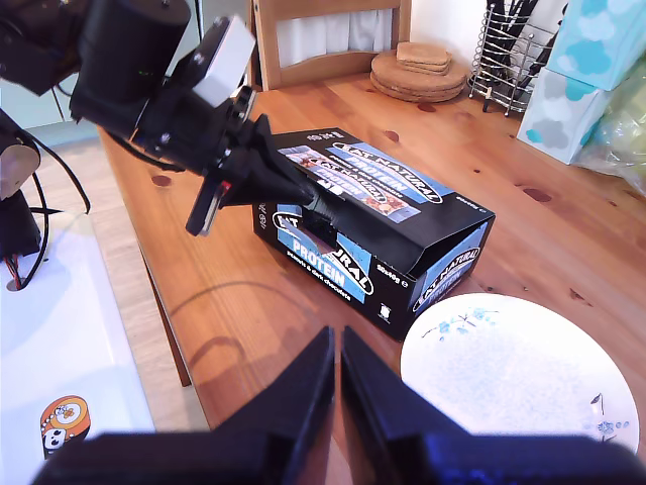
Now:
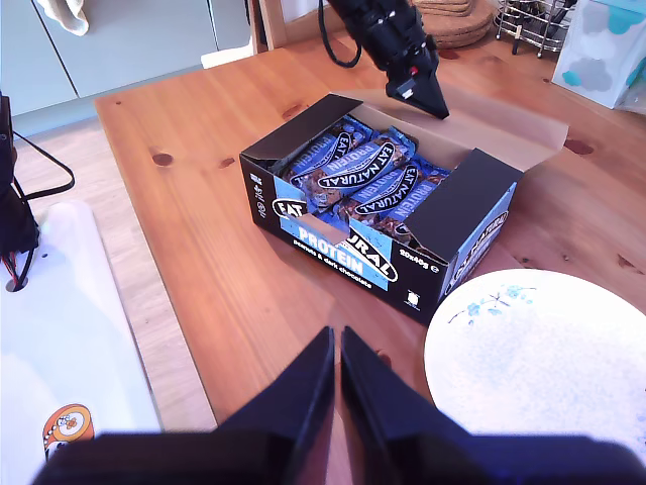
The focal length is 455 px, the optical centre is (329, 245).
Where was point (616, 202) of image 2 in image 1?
[569, 244]
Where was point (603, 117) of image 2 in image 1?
[560, 171]
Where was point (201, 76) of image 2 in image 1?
hidden
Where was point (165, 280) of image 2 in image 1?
[160, 290]
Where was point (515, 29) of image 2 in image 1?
[486, 90]
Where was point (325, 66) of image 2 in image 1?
[316, 109]
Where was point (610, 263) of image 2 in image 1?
[563, 295]
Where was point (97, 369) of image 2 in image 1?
[95, 365]
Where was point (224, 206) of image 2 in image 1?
[219, 226]
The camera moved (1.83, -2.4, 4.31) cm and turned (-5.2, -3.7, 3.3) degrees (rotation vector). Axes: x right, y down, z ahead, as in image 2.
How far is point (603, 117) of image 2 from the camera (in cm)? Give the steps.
In image 1: (560, 171)
Lens distortion: small
Without the rotation = (560, 171) rotated by (5.2, 3.7, -3.3) degrees = (597, 109)
Disparity in y = 109 − 117 = -8 px, too small to triangulate
Depth by eye ≈ 61.8 cm
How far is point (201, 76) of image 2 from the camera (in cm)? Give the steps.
In image 1: hidden, so can't triangulate
Depth by eye ≈ 73.7 cm
